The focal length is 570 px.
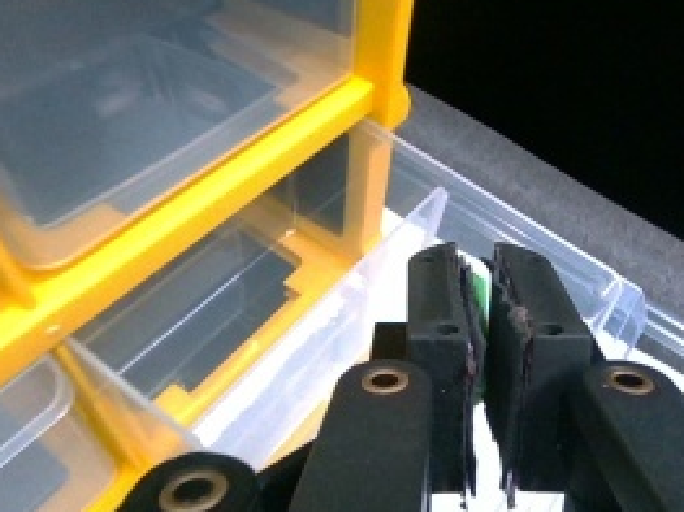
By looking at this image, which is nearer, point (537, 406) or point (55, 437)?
point (537, 406)

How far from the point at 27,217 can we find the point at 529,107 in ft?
4.144

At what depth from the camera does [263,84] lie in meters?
0.161

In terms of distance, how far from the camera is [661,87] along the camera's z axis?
1.011 meters

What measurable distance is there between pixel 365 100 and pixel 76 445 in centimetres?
13.8

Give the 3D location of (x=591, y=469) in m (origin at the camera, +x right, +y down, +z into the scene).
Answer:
(0.031, 0.027, 0.066)

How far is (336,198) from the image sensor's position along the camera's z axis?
0.785 feet

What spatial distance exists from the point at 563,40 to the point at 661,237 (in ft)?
1.733

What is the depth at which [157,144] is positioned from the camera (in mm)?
141

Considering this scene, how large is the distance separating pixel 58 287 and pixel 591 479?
0.117m

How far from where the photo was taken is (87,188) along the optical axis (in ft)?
0.428

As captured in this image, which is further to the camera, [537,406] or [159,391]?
[159,391]

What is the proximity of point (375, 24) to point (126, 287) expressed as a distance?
4.22 inches

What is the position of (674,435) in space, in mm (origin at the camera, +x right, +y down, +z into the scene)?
(36, 20, 57)

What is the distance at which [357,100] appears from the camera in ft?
0.625

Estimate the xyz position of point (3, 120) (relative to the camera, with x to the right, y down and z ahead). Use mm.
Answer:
(-59, -24, 109)

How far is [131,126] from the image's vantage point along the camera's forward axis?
0.133 meters

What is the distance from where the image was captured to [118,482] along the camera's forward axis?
0.200 meters

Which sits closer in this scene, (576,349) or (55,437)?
(576,349)

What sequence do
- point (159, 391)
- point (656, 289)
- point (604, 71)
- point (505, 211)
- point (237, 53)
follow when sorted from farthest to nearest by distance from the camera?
point (656, 289), point (604, 71), point (159, 391), point (505, 211), point (237, 53)

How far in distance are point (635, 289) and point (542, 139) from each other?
1200 mm

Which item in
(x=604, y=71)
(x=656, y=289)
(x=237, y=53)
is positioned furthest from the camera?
(x=656, y=289)

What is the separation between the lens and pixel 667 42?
0.954 metres
